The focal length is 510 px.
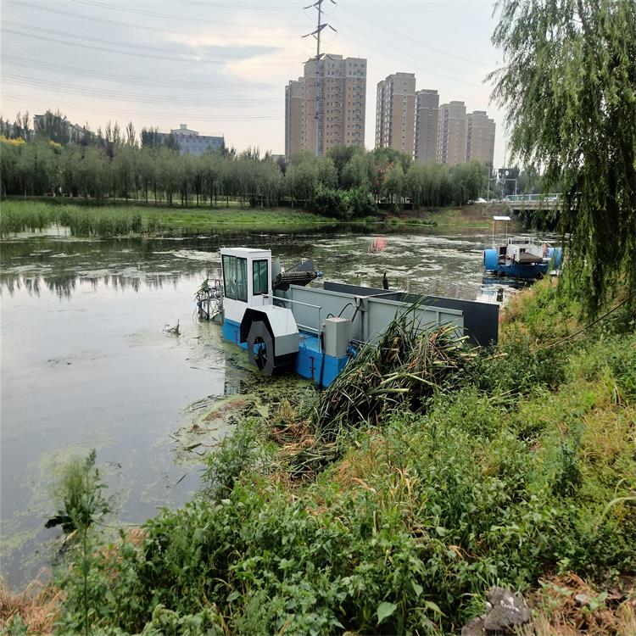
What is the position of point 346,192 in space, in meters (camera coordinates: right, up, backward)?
(3.25, 14.42, -57.88)

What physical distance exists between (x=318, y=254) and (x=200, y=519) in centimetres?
2481

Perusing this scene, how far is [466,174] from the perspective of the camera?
66.7 m

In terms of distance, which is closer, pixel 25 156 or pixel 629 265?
pixel 629 265

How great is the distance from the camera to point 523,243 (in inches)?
899

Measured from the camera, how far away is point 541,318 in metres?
8.87

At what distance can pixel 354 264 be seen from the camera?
965 inches

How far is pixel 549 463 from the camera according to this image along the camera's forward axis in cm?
354

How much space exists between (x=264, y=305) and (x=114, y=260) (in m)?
16.4

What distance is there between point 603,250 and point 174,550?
5569 mm

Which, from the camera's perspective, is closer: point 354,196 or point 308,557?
point 308,557

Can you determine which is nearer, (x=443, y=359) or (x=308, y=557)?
(x=308, y=557)

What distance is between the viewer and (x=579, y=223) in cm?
586

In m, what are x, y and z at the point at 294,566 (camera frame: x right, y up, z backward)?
(-0.14, -1.44, -2.93)

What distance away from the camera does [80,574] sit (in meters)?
3.00

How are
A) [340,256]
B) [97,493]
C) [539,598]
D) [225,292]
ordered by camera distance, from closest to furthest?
1. [539,598]
2. [97,493]
3. [225,292]
4. [340,256]

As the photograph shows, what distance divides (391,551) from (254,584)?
814 millimetres

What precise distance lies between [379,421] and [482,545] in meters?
3.00

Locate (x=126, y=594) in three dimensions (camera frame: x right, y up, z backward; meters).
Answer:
(-1.11, -1.60, -2.92)

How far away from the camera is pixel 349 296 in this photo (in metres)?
8.40

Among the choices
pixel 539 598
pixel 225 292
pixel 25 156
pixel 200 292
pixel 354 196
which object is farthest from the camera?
pixel 354 196

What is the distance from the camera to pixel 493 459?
3.87 meters

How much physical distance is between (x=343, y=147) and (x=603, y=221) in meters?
63.1
